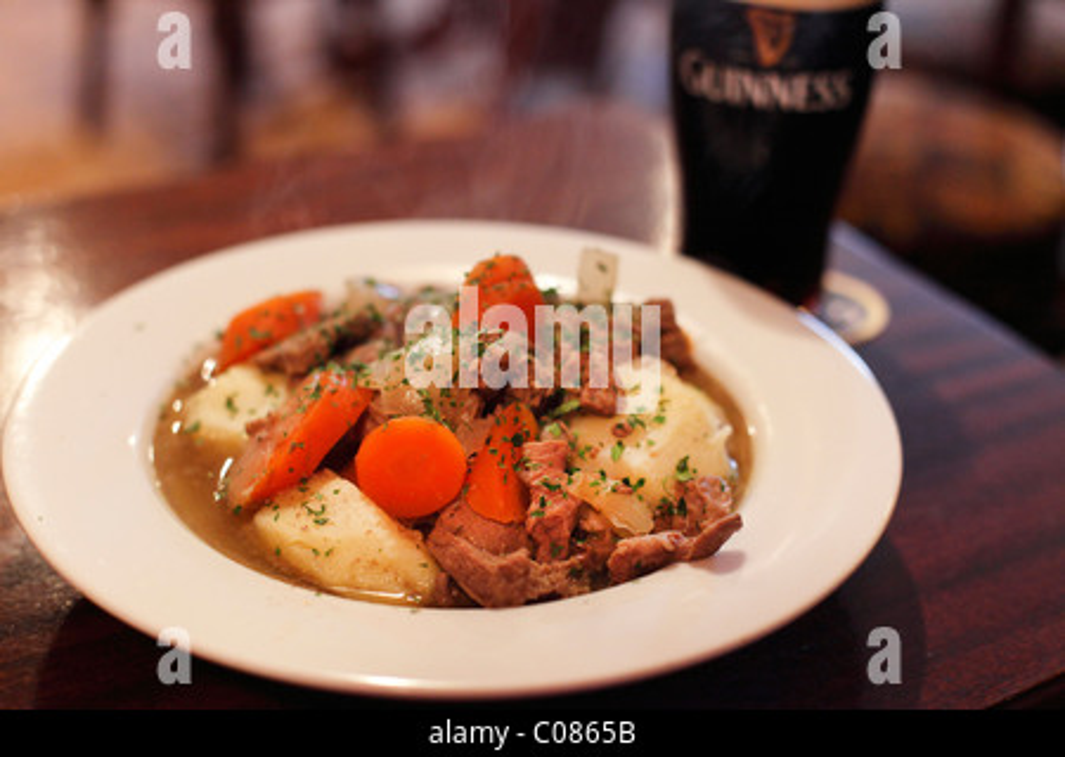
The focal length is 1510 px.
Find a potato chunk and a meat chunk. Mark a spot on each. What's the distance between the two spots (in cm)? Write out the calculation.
Potato chunk: pixel (346, 540), depth ≈ 44.0 cm
Meat chunk: pixel (500, 561), depth ≈ 42.0 cm
Difference in the image plane ≈ 4.5 cm
Depth difference = 44.0 - 42.0 = 2.0 cm
Straight-line distance = √(difference in the image plane² + depth difference²) = √(4.5² + 2.0²) = 4.9 cm
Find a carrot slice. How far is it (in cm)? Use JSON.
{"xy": [297, 436], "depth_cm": 45.8}
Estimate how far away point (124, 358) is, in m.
0.51
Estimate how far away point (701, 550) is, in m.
0.42
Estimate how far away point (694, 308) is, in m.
0.55
